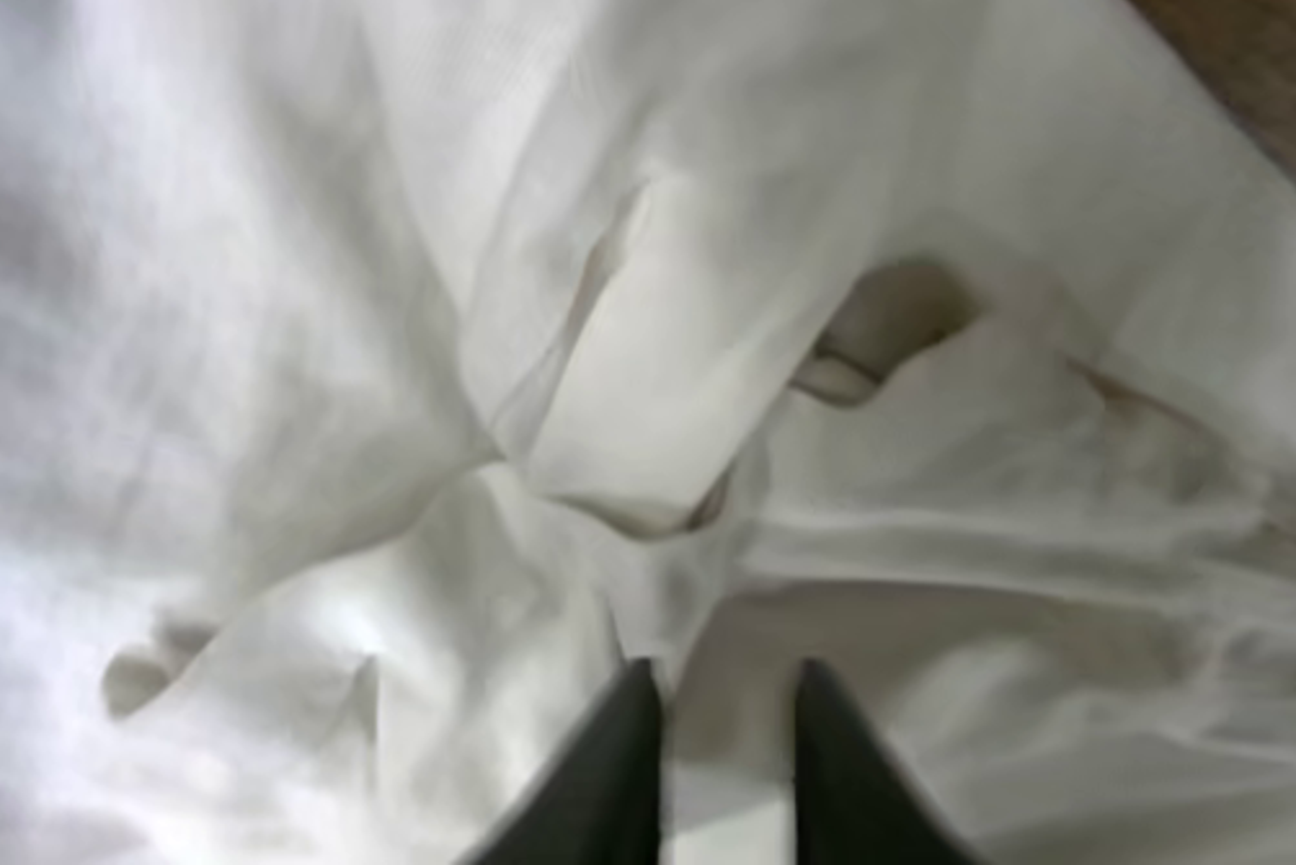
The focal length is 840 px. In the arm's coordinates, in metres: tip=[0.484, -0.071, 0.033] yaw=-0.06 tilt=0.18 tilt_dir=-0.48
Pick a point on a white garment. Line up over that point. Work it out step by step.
White garment: at (404, 218)
Going straight down, the gripper lands at: (701, 555)
Gap right in the picture ≈ -0.034 m
Gap up in the picture ≈ 0.046 m
Picture right, in the arm's axes = (cos(yaw), sin(yaw)) = (cos(-0.06), sin(-0.06)) = (0.998, -0.060)
Picture up, in the arm's axes = (-sin(yaw), cos(yaw)) = (0.060, 0.998)
Move = gap right * picture right + gap up * picture up = -0.034 * (0.998, -0.060) + 0.046 * (0.060, 0.998) = (-0.031, 0.048) m
Target = tip + move = (0.484, -0.071) + (-0.031, 0.048) = (0.453, -0.023) m
Distance to move = sqrt((-0.031)^2 + 0.048^2) = 0.057 m
Lined up already (within 0.02 m)? 0.057 >= 0.02, so no
